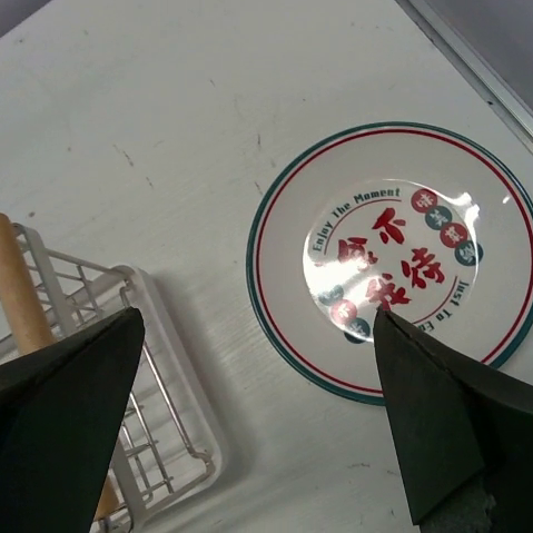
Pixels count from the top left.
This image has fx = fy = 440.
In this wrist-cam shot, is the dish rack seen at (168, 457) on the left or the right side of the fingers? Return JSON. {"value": "left"}
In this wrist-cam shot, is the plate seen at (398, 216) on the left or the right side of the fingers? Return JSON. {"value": "right"}
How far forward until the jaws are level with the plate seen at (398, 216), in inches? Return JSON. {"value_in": 6.5}
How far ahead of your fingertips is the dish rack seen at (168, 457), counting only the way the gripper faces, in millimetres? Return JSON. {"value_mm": 19}
